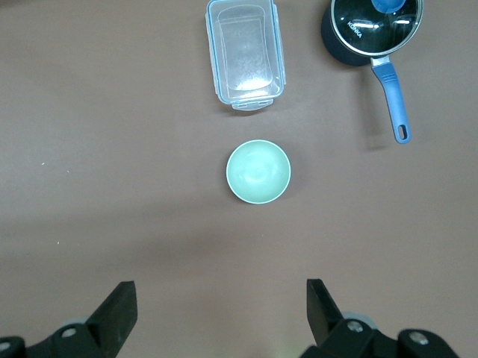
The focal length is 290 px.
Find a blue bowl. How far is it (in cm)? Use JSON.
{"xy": [258, 169], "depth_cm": 65.0}
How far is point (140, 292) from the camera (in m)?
0.683
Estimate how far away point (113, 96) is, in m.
0.636
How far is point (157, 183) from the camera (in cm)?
65.7
